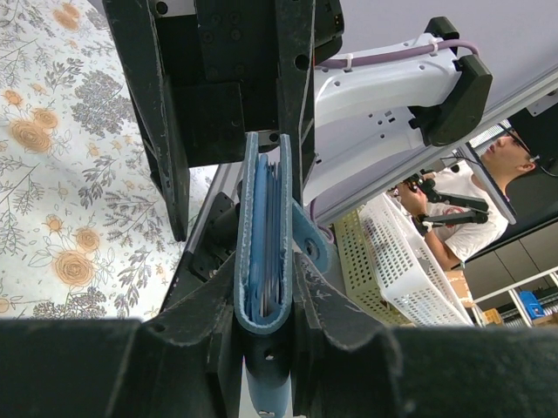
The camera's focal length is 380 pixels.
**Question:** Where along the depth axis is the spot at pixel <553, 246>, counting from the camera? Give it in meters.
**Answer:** Around 3.941 m.

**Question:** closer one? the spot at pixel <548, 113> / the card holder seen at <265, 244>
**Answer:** The card holder seen at <265, 244> is closer to the camera.

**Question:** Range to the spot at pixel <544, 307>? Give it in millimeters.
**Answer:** Close to 4071 mm.

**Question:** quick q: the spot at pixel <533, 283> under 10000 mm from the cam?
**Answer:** Yep

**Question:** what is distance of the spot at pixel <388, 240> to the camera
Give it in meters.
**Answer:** It's 0.861 m away.

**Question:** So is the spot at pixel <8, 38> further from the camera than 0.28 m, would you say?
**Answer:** Yep

